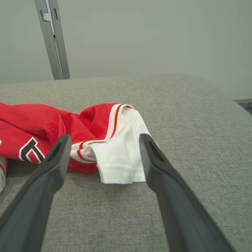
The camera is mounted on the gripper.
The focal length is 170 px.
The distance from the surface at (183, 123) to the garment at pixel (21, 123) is 23.1 centimeters.
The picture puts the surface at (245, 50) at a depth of 76.2 centimeters.
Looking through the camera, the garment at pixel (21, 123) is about 18.1 centimeters away.
